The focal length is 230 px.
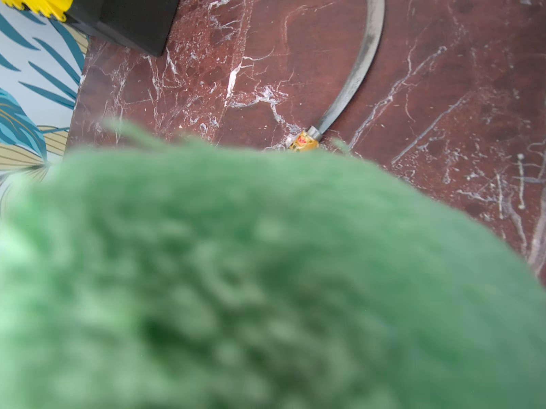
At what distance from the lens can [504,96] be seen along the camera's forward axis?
0.189 metres

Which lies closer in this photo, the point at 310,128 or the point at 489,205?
the point at 489,205

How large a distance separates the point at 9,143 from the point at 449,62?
80.9 centimetres

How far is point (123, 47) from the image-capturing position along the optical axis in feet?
1.388

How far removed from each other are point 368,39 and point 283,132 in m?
0.112

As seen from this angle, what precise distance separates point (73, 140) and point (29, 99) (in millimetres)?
133

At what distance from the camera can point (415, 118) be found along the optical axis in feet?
0.695

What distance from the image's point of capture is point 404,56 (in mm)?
217

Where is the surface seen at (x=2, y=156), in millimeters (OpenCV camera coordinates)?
(-634, -105, 473)

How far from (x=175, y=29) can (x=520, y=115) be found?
429 millimetres

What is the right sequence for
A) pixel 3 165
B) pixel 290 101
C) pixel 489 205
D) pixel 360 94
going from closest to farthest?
pixel 489 205, pixel 360 94, pixel 290 101, pixel 3 165

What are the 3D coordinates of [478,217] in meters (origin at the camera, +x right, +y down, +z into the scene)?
(0.155, 0.009, 0.192)

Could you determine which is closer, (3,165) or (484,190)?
(484,190)

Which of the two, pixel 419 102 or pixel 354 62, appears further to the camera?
pixel 354 62

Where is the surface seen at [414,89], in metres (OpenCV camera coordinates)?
(0.121, -0.094, 0.213)

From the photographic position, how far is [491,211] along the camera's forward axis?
0.622 ft

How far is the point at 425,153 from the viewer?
208mm

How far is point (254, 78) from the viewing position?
0.285 metres

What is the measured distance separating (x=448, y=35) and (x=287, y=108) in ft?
0.475

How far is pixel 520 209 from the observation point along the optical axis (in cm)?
18.3

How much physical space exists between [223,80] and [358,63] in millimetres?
171

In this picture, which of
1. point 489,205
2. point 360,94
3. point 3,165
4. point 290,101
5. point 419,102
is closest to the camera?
point 489,205

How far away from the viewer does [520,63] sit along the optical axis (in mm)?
186
